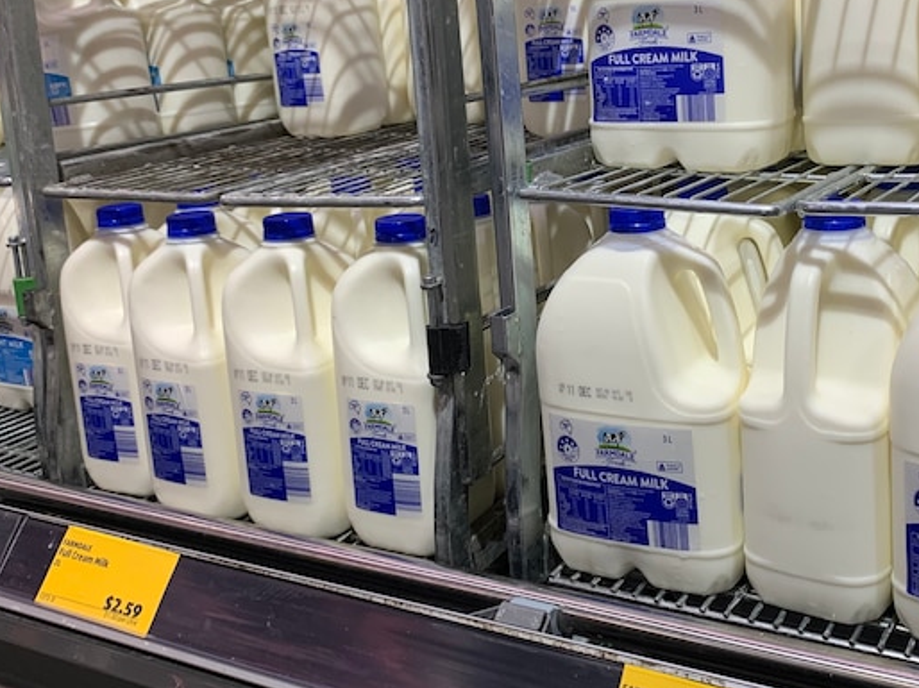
1. Could you tell me how far apart the yellow price tag @ (108,579) and the metal wire grid @ (837,635) really are in inches?
~19.0 inches.
